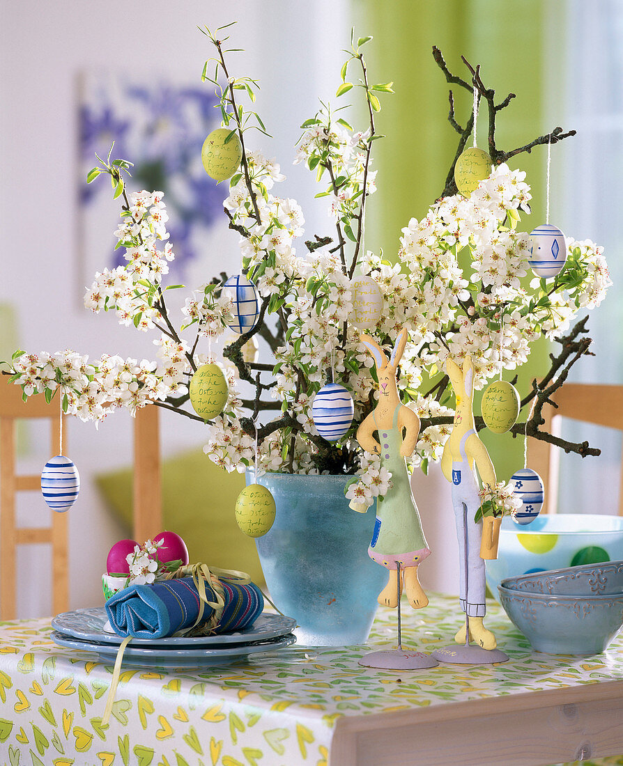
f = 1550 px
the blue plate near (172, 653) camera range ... 137.9 cm
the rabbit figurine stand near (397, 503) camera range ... 145.0 cm
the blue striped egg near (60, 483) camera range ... 157.1 cm
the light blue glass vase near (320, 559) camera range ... 152.1 cm
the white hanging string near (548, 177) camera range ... 152.5 cm
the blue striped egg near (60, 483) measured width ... 3.8 cm
